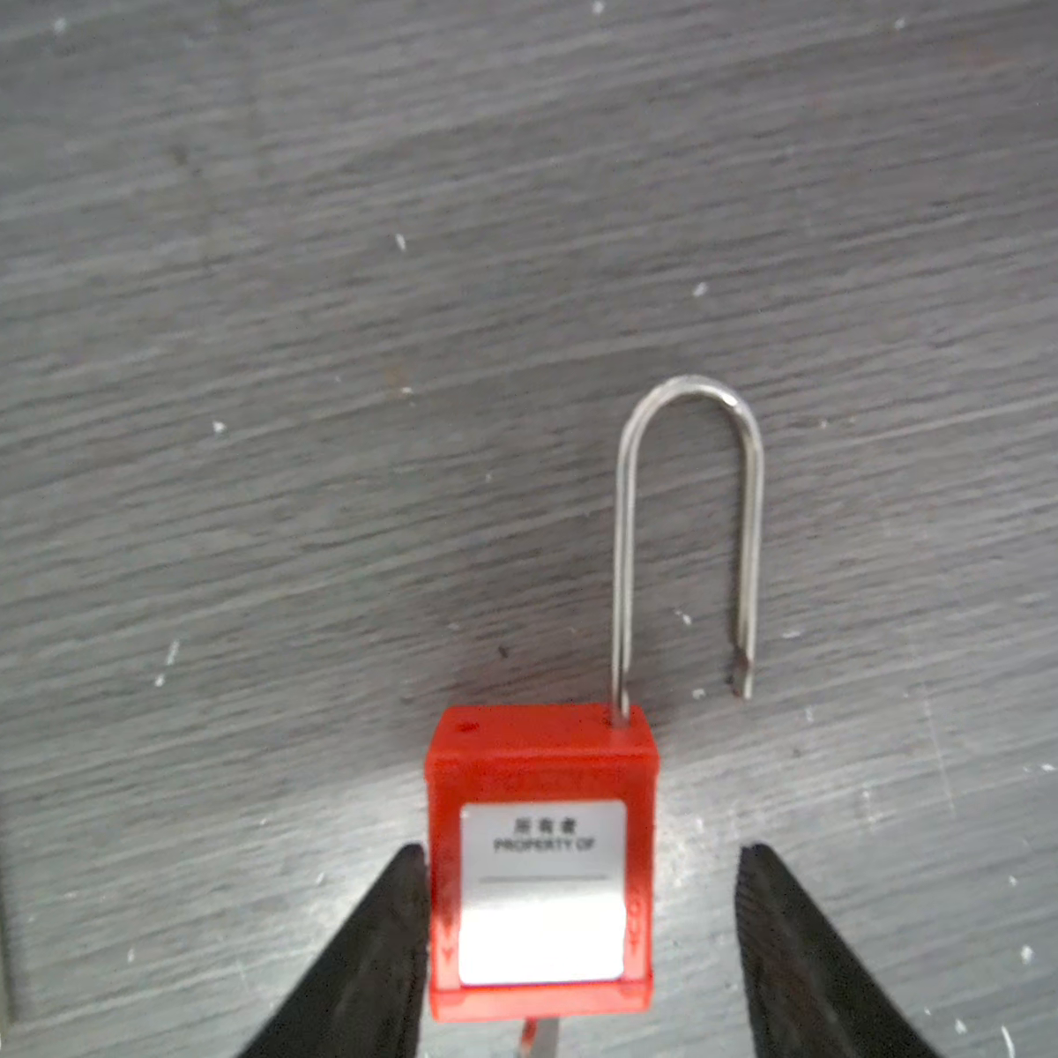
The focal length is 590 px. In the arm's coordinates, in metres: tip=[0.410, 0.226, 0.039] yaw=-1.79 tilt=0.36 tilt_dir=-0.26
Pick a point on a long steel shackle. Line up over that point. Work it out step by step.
Long steel shackle: pixel (625, 583)
Spot straight below the gripper: (583, 859)
Gap right in the picture ~ 0.008 m
Gap up in the picture ~ 0.038 m
Picture right, in the arm's axes = (cos(yaw), sin(yaw)) = (cos(-1.79), sin(-1.79)) = (-0.217, -0.976)
Picture up, in the arm's axes = (-sin(yaw), cos(yaw)) = (0.976, -0.217)
Move = gap right * picture right + gap up * picture up = 0.008 * (-0.217, -0.976) + 0.038 * (0.976, -0.217) = (0.035, -0.016) m
New position = tip + move = (0.410, 0.226) + (0.035, -0.016) = (0.445, 0.210) m
Distance to move = sqrt(0.035**2 + (-0.016)**2) = 0.038 m
Lined up before the move (within 0.02 m)? 0.038 >= 0.02, so no
